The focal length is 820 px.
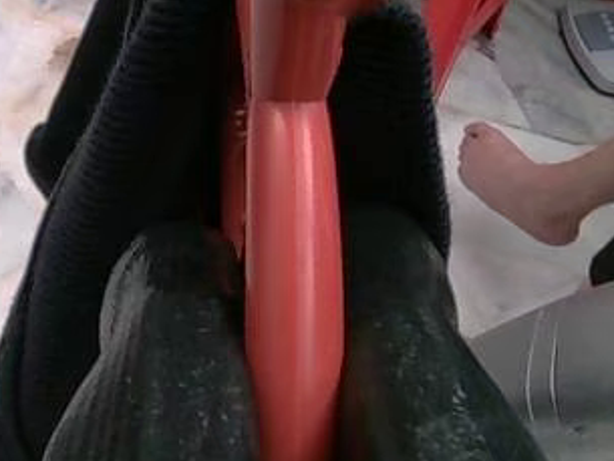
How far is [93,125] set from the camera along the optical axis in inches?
3.99

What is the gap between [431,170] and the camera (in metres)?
0.10

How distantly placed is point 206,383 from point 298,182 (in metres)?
0.02

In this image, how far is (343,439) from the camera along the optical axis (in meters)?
0.06

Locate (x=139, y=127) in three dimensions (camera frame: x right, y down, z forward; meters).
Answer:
(-0.020, -0.012, 0.096)

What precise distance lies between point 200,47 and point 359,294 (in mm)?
34

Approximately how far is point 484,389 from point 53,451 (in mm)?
33

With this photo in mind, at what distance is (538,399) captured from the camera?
378mm

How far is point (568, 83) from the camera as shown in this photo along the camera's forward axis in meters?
1.51

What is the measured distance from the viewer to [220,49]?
0.286ft

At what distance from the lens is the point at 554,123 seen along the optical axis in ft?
4.68

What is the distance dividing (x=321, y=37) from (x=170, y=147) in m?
0.04

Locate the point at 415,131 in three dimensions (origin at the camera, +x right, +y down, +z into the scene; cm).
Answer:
(1.2, -1.1, 9.3)

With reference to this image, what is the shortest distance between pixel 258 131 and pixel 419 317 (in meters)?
0.02

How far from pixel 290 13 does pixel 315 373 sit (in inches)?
1.13

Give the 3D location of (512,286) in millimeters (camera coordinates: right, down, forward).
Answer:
(274, 75, 1142)

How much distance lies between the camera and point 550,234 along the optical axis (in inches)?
40.65

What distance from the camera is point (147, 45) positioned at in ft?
0.30
